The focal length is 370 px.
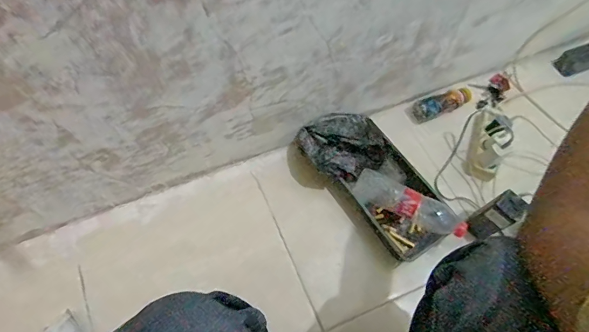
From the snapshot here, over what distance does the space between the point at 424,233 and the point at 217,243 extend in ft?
1.448

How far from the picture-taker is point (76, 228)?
0.771m

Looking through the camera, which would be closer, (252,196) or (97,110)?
(97,110)

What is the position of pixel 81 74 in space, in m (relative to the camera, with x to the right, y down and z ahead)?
(-0.281, -0.120, 0.485)

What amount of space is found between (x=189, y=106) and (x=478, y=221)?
601 mm

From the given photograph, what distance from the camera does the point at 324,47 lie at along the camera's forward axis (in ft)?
2.174

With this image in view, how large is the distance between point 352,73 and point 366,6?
0.531 feet

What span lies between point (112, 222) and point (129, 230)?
0.131 feet

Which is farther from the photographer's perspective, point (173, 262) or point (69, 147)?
point (173, 262)

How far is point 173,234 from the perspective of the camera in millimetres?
805

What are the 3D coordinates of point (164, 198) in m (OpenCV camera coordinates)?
(-0.294, 0.075, 0.836)

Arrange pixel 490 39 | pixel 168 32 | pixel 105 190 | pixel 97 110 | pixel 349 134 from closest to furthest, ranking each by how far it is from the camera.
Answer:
pixel 168 32
pixel 97 110
pixel 105 190
pixel 349 134
pixel 490 39

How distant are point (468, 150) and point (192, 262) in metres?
0.697

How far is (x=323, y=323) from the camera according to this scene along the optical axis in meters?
0.728

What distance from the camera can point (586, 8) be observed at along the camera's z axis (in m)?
0.957

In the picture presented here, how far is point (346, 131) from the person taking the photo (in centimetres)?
82.3

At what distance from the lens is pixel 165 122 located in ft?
2.110

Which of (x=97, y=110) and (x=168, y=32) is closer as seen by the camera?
(x=168, y=32)

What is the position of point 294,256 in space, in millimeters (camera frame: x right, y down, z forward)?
(-1, 193, 790)

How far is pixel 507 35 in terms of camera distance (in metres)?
0.936

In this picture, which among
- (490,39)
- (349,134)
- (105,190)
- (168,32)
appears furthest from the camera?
(490,39)

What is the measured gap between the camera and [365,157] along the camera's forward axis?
0.820 metres

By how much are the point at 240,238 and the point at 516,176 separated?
689 millimetres
